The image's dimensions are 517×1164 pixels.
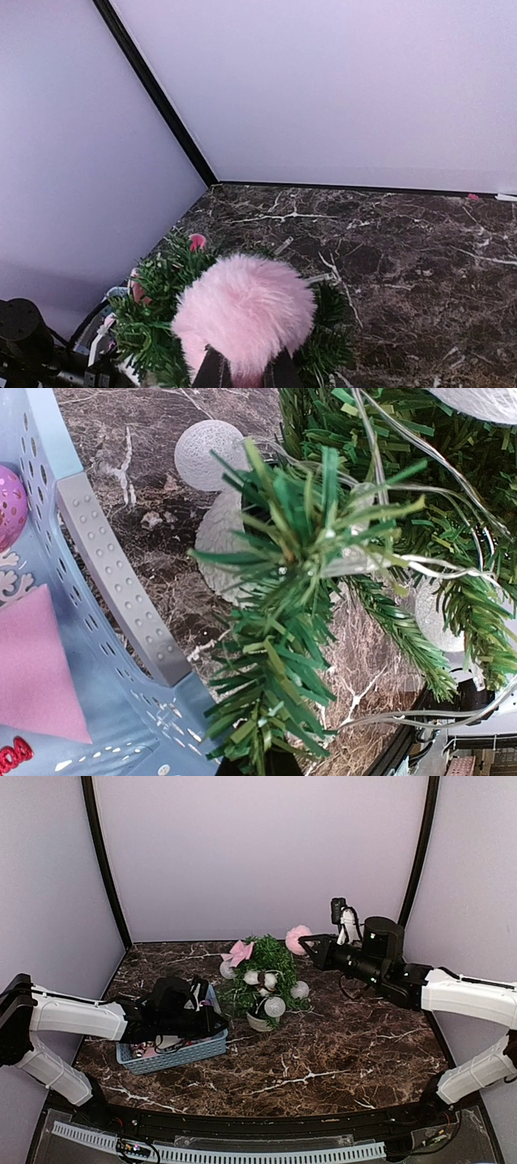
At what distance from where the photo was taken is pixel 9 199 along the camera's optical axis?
50.8 centimetres

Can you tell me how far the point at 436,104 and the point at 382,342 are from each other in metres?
0.369

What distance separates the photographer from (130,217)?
0.756 meters

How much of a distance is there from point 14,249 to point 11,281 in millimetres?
79

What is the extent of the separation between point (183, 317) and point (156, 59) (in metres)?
0.782

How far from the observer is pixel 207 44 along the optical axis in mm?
586

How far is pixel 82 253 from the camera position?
650 millimetres

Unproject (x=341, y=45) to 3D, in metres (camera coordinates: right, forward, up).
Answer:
(0.140, 0.438, 0.246)

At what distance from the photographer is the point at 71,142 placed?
0.622 m

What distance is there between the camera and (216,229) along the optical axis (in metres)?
0.704

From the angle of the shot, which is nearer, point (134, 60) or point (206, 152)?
point (134, 60)

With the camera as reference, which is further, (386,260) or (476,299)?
(386,260)

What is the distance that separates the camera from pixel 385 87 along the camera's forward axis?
44.3cm

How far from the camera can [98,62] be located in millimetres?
654

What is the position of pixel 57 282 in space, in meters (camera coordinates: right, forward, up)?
(-0.501, 0.594, -0.222)

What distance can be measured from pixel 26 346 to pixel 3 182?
1.611 feet

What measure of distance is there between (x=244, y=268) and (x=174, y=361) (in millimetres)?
79

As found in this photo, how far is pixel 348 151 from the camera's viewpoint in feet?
1.903

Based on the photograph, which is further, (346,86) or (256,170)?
(256,170)

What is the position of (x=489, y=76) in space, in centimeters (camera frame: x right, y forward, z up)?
(34.4, 32.1, 17.4)

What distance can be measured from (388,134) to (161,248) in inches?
24.44

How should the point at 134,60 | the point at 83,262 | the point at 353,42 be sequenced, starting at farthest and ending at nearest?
the point at 134,60 → the point at 83,262 → the point at 353,42

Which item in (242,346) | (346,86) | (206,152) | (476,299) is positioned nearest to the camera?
(242,346)
